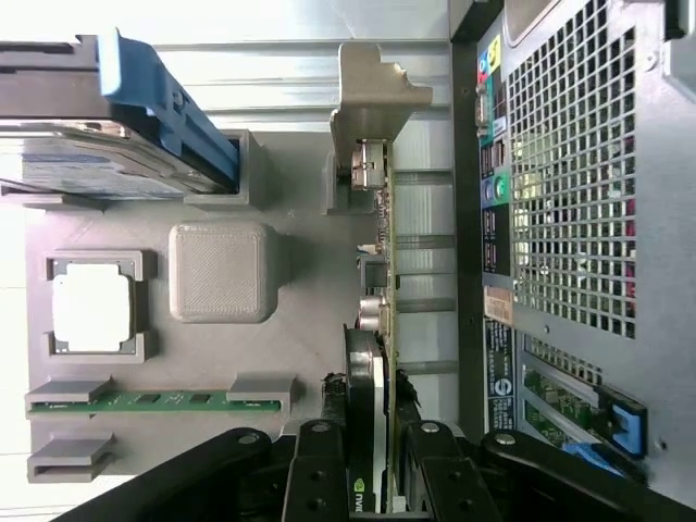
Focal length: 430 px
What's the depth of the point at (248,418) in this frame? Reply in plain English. The picture puts the point at (248,418) at a depth of 25.9 centimeters.
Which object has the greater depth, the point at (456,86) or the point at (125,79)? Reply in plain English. Of the point at (456,86) and the point at (125,79), the camera is farther from the point at (456,86).
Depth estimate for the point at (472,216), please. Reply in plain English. Seen from the camera, the point at (472,216) lies at a depth of 24.9 centimeters.
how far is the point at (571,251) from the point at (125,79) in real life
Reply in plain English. The distance separating the point at (125,79) and the point at (571,251) is roughly 15.5 centimeters.
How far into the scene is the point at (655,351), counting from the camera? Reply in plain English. The scene depth at the point at (655,351) is 12.0 centimeters.
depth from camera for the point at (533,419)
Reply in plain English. The camera sees the point at (533,419) at a depth of 23.3 centimeters.
